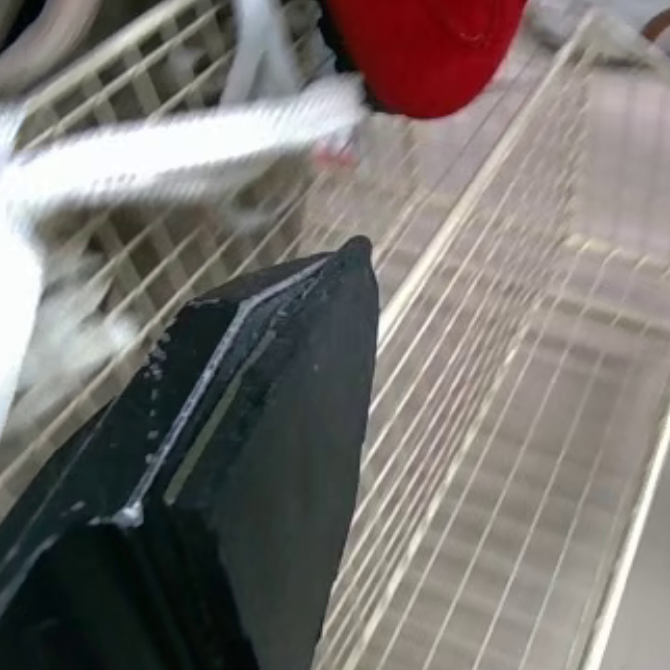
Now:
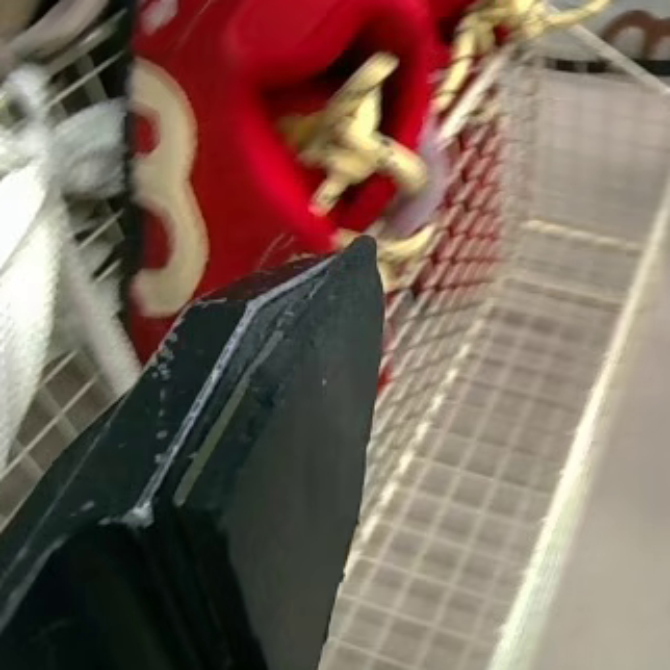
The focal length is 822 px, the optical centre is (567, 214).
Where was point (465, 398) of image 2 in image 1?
[499, 432]
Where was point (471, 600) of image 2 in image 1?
[504, 663]
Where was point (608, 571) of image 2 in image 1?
[655, 634]
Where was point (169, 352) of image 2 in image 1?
on the gripper
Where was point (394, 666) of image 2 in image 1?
out of view
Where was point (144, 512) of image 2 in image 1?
on the gripper
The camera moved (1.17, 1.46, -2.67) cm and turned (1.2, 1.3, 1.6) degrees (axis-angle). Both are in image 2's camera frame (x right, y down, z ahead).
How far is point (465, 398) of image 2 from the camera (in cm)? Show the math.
In image 1: (499, 432)
Lens distortion: small
Corrected for the turn = (499, 432) rotated by (-1.2, -1.3, -1.6) degrees = (486, 453)
Shift in y = 453 - 398 = 55 px
Pixels from centre = 453 - 214 = 239 px
Depth = (focal length * move down - pixels from centre * move ahead) / shift = (822 * 1.46 - 239 * (-2.67)) / 55 = (1200.12 - (-638.13)) / 55 = 1838.25 / 55 = 33.4 cm
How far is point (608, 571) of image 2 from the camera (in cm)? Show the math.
In image 1: (655, 634)
Lens distortion: small
Corrected for the turn = (655, 634) rotated by (-1.2, -1.3, -1.6) degrees = (649, 653)
Shift in y = 653 - 571 = 82 px
Pixels from centre = 653 - 214 = 439 px
Depth = (focal length * move down - pixels from centre * move ahead) / shift = (822 * 1.46 - 439 * (-2.67)) / 82 = (1200.12 - (-1172.13)) / 82 = 2372.25 / 82 = 28.9 cm
